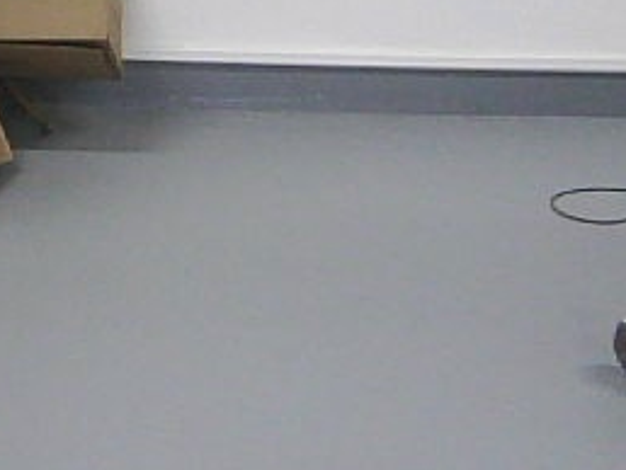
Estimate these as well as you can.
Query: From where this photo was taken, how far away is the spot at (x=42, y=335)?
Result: 180.6 centimeters
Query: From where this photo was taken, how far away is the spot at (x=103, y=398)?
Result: 166.5 centimeters
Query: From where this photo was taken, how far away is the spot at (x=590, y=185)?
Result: 235.0 centimeters
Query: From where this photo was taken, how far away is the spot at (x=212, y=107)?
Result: 264.1 centimeters
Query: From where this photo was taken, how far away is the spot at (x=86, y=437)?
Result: 158.5 centimeters
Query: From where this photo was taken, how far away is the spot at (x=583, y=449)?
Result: 160.3 centimeters
